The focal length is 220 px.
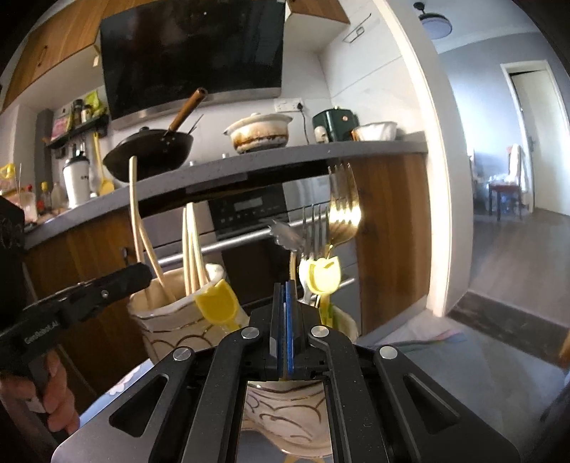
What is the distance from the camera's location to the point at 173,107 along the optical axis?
84.5cm

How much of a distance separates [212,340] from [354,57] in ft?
4.27

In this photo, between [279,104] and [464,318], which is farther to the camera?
[279,104]

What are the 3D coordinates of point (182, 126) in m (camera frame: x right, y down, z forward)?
(-0.520, -0.549, 0.923)

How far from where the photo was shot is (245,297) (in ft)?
1.85

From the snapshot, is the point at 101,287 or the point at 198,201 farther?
the point at 198,201

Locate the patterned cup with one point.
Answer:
(347, 320)

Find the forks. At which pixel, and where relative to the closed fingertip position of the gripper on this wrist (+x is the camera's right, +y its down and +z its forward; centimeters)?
[343,210], offset (4.1, -5.5, 2.5)

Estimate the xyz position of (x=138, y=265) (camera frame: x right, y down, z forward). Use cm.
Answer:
(-10.2, 2.1, 12.8)

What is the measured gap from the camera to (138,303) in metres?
0.14

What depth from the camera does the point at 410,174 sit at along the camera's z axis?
2.375 ft

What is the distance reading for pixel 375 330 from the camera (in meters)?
0.78

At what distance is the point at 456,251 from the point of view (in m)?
0.76

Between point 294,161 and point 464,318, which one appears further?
point 464,318

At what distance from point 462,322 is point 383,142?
0.87 m

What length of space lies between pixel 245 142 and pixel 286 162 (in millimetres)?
299

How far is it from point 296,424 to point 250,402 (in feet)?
0.10

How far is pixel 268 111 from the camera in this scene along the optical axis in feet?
3.44

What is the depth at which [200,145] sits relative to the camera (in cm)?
97.4
